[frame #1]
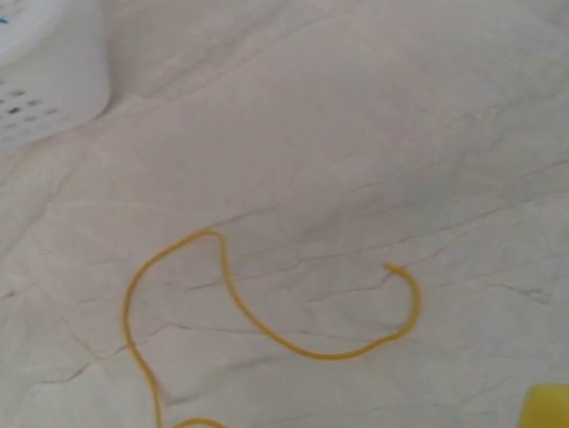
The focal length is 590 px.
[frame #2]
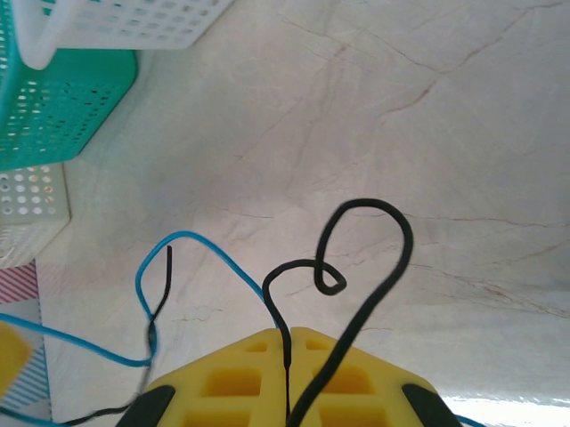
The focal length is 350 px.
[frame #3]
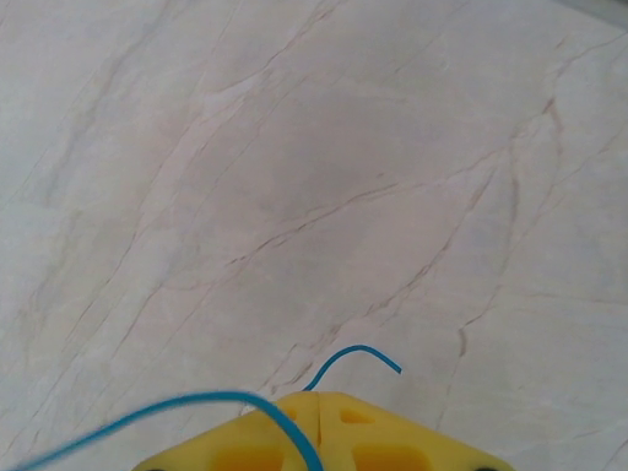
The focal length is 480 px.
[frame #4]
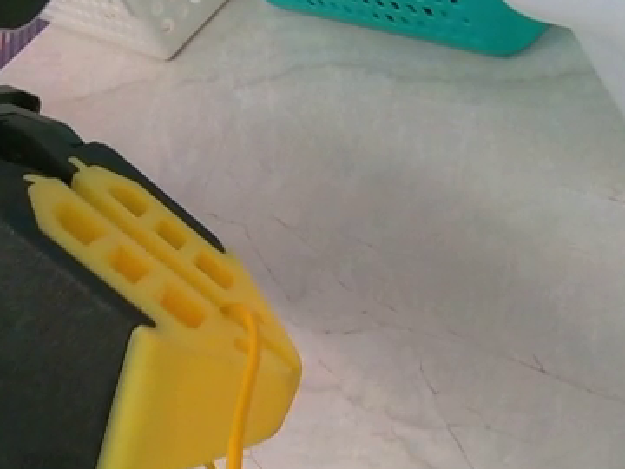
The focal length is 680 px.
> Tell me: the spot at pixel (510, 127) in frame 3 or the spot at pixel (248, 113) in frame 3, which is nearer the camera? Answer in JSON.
{"value": "spot at pixel (510, 127) in frame 3"}
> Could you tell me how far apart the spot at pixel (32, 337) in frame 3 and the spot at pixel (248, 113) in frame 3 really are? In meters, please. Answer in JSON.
{"value_m": 0.149}
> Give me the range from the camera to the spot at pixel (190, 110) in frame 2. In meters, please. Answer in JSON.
{"value_m": 0.280}
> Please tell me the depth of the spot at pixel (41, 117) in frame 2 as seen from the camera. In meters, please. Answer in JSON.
{"value_m": 0.312}
